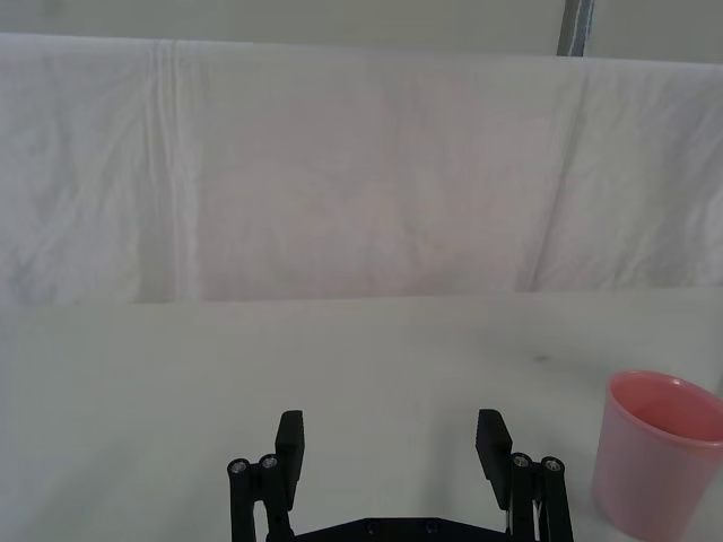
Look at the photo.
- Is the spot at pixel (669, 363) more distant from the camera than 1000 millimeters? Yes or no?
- no
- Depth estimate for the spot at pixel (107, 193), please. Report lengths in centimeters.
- ~53.5 centimeters
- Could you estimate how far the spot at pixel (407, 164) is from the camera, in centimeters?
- ~56.2 centimeters
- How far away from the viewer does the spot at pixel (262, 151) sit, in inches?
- ~21.1 inches
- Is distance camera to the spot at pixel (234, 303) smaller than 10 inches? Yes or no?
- no
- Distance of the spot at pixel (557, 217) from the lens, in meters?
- ~0.622 meters
